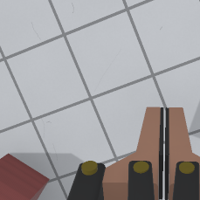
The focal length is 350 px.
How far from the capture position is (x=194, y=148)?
0.16 meters

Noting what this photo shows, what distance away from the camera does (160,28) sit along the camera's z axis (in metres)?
0.15

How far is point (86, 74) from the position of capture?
0.17 m

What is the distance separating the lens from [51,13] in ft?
0.54

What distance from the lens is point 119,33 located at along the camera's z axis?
157 mm
